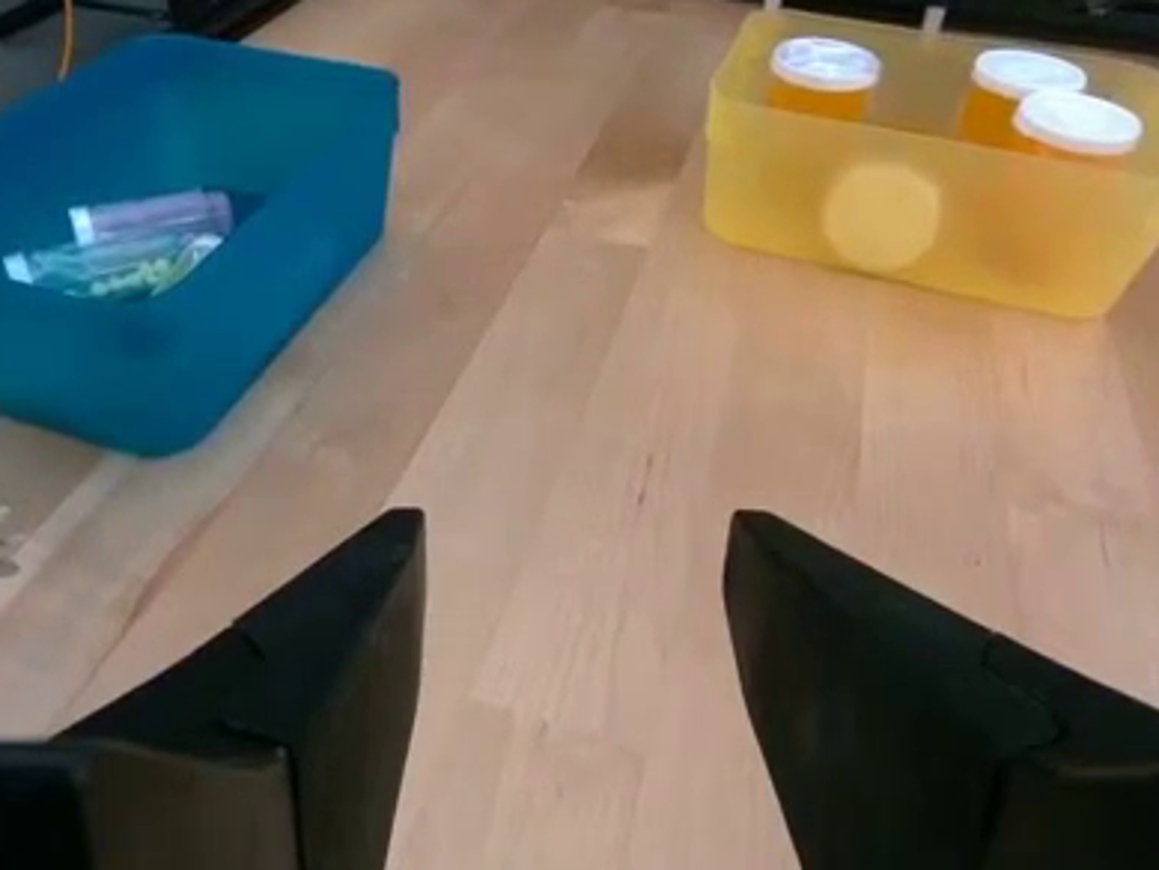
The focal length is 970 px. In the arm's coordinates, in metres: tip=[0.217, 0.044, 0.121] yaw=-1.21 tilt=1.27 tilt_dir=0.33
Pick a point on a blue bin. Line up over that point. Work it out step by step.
Blue bin: at (192, 114)
Going straight down, the gripper lands: below the picture
Gap right in the picture ~ -0.139 m
Gap up in the picture ~ 0.352 m
Picture right, in the arm's axes = (cos(yaw), sin(yaw)) = (cos(-1.21), sin(-1.21)) = (0.353, -0.936)
Picture up, in the arm's axes = (-sin(yaw), cos(yaw)) = (0.936, 0.353)
Move = gap right * picture right + gap up * picture up = -0.139 * (0.353, -0.936) + 0.352 * (0.936, 0.353) = (0.280, 0.254) m
Target = tip + move = (0.217, 0.044) + (0.280, 0.254) = (0.497, 0.298) m
Distance to move = sqrt(0.280**2 + 0.254**2) = 0.378 m
Lined up before the move (within 0.02 m)? 0.378 >= 0.02, so no
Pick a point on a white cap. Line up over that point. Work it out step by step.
White cap: at (1086, 123)
Going straight down, the gripper lands: below the picture
Gap right in the picture ~ 0.237 m
Gap up in the picture ~ 0.299 m
Picture right, in the arm's axes = (cos(yaw), sin(yaw)) = (cos(-1.21), sin(-1.21)) = (0.353, -0.936)
Picture up, in the arm's axes = (-sin(yaw), cos(yaw)) = (0.936, 0.353)
Move = gap right * picture right + gap up * picture up = 0.237 * (0.353, -0.936) + 0.299 * (0.936, 0.353) = (0.364, -0.116) m
Target = tip + move = (0.217, 0.044) + (0.364, -0.116) = (0.581, -0.072) m
Distance to move = sqrt(0.364**2 + (-0.116)**2) = 0.382 m
Lined up before the move (within 0.02 m)? 0.382 >= 0.02, so no
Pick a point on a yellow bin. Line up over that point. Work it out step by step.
Yellow bin: at (868, 195)
Going straight down, the gripper lands: below the picture
Gap right in the picture ~ 0.151 m
Gap up in the picture ~ 0.285 m
Picture right, in the arm's axes = (cos(yaw), sin(yaw)) = (cos(-1.21), sin(-1.21)) = (0.353, -0.936)
Picture up, in the arm's axes = (-sin(yaw), cos(yaw)) = (0.936, 0.353)
Move = gap right * picture right + gap up * picture up = 0.151 * (0.353, -0.936) + 0.285 * (0.936, 0.353) = (0.320, -0.041) m
Target = tip + move = (0.217, 0.044) + (0.320, -0.041) = (0.537, 0.003) m
Distance to move = sqrt(0.320**2 + (-0.041)**2) = 0.323 m
Lined up before the move (within 0.02 m)? 0.323 >= 0.02, so no
